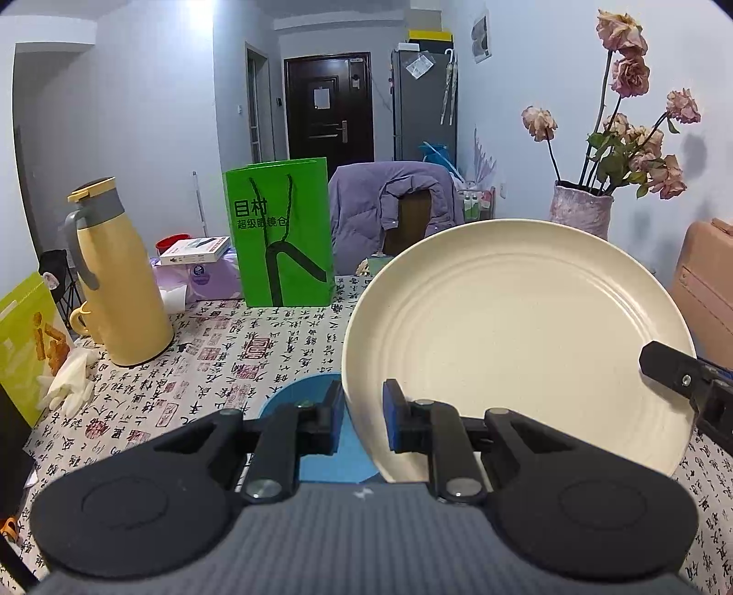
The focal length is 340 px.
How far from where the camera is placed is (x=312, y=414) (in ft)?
0.33

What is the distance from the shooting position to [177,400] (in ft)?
1.42

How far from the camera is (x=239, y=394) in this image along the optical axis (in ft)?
1.48

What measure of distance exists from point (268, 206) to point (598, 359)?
1.793 feet

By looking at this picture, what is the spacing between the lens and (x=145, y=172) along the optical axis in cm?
242.8

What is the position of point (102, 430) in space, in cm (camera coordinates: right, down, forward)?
(-38.3, 18.4, 36.5)

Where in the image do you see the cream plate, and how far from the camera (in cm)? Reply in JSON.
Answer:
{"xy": [516, 338], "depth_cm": 18.3}

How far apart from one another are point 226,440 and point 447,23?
3730mm

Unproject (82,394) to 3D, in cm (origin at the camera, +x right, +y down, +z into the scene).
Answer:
(-46.3, 14.8, 40.4)

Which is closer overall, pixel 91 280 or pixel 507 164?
pixel 91 280

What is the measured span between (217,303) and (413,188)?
83.2 centimetres

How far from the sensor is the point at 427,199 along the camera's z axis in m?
1.21

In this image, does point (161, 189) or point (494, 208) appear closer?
point (494, 208)

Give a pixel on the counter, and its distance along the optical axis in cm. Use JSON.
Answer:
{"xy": [274, 347], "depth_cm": 54.7}

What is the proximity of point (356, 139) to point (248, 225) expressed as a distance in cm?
436.8

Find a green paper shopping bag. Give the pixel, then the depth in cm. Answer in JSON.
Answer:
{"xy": [281, 230], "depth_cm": 59.0}

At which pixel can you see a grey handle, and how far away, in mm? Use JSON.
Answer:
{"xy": [79, 253], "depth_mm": 359}

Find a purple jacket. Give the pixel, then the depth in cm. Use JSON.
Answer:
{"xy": [389, 206], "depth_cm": 123.0}

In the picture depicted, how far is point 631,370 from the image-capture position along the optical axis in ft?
0.49

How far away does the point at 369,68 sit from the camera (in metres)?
3.86

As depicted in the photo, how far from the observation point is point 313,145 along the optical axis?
174.16 inches

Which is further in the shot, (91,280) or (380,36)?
(380,36)
